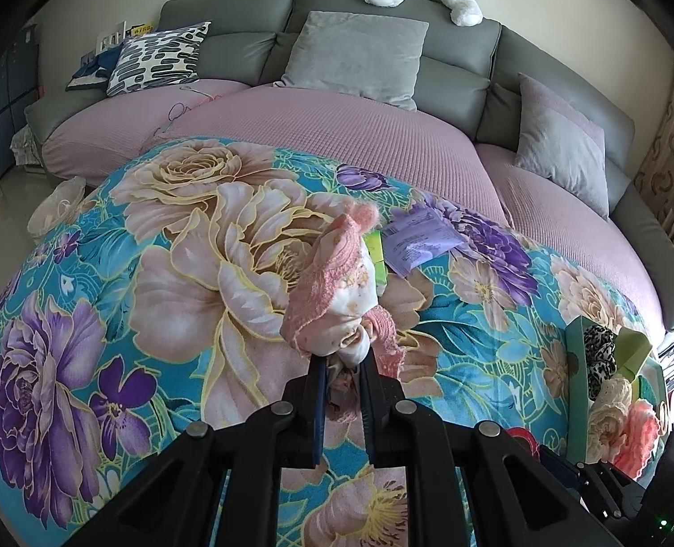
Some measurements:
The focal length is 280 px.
Comparing how far the spot at (121,418) and the spot at (207,118) are from the camera, the nearer is the spot at (121,418).
The distance from the camera to the spot at (507,340) is twenty-two centimetres.
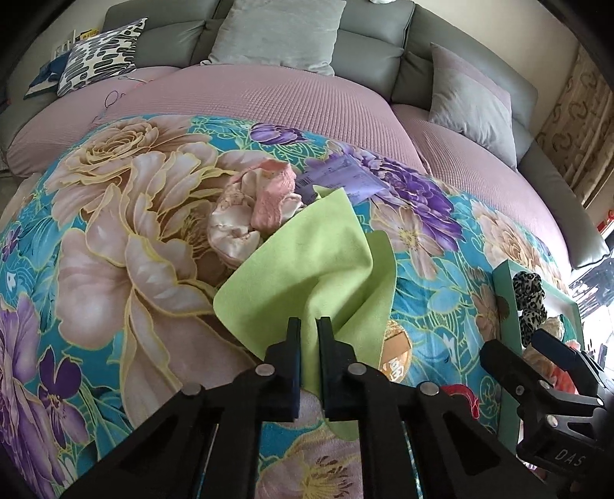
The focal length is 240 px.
Comparing how far the spot at (345,413) and the spot at (230,92) are from the camera, the nearer is the spot at (345,413).
The distance from the camera to the spot at (251,106) is thirty-two centimetres.
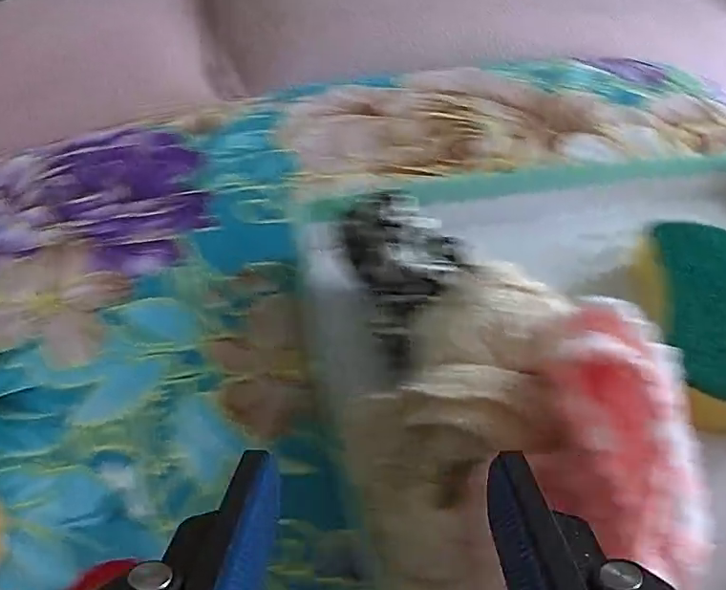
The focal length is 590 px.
Comparing how far the spot at (713,405) and the spot at (410,77) are from the camera, the nearer is the spot at (713,405).
The distance from the camera to the spot at (330,40) is forty-seven centimetres.
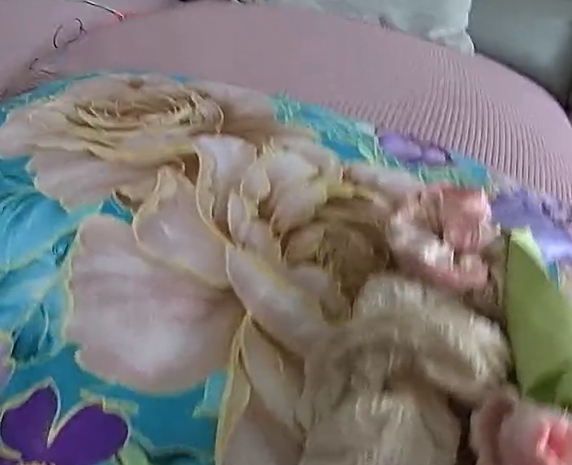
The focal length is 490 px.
Comparing how far the spot at (339,437) and the spot at (30,2) are from the camera, the nearer is the spot at (339,437).
The distance from the camera to the spot at (270,382) is twenty centimetres.
